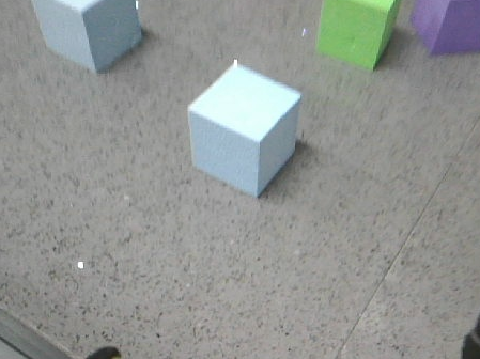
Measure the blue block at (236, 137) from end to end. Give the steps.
Actual span ≈ 8.2 cm
Opposite edges: (216, 178), (266, 78)
Apparent span = √((266 − 216)² + (178 − 78)²) = 112 px
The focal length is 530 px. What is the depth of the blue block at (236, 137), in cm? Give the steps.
Depth = focal length × actual span / apparent span = 530 × 8.2 / 112 = 38.8 cm
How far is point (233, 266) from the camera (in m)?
0.365
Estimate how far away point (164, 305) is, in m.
0.344
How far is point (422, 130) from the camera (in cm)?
46.3
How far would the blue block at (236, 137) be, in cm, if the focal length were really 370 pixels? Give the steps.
Depth = focal length × actual span / apparent span = 370 × 8.2 / 112 = 27.1 cm
